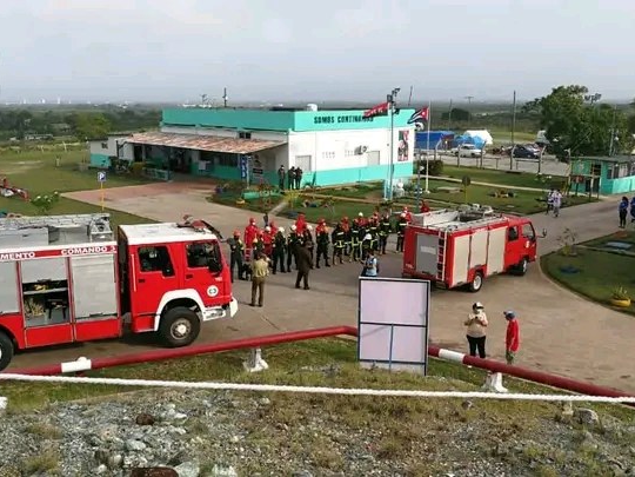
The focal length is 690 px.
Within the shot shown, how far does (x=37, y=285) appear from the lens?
1247 centimetres

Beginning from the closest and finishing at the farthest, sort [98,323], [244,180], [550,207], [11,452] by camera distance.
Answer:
[11,452] < [98,323] < [550,207] < [244,180]

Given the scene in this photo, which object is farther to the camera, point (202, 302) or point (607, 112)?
point (607, 112)

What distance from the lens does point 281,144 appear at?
3910 cm

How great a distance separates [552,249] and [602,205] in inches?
486

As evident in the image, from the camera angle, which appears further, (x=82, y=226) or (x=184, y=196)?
(x=184, y=196)

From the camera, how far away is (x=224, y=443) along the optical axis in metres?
7.05

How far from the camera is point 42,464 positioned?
6323mm

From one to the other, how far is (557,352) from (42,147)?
68.1 m

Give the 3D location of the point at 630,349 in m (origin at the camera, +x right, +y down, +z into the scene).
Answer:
(6.51, 2.30, 14.46)

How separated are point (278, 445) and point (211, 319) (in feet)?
24.4

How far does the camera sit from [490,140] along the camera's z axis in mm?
74312

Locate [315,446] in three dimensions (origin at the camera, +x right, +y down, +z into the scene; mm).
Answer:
(-19, 2142, 7110)

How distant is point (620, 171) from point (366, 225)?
23130mm

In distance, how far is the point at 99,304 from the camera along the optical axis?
1283cm

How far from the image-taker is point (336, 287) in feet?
62.2

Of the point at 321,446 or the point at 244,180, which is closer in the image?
the point at 321,446

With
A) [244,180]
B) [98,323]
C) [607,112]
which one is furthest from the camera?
[607,112]

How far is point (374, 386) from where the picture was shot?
927 centimetres

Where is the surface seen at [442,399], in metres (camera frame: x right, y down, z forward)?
(1.56, 2.01, 8.63)

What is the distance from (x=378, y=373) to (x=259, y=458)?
3.58m

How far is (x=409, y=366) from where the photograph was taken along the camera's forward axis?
10.9m

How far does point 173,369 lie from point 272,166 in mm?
28916
